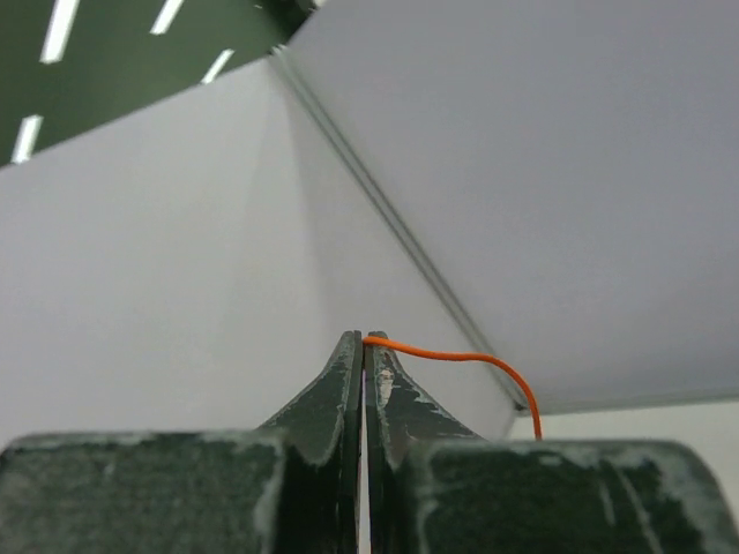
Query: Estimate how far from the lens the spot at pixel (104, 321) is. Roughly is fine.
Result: 0.67 metres
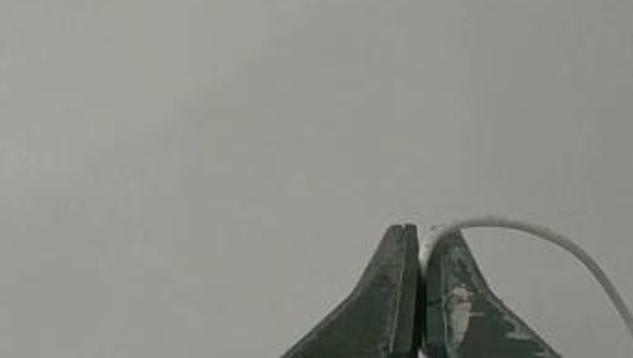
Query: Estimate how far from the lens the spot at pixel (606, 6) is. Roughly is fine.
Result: 0.52 metres
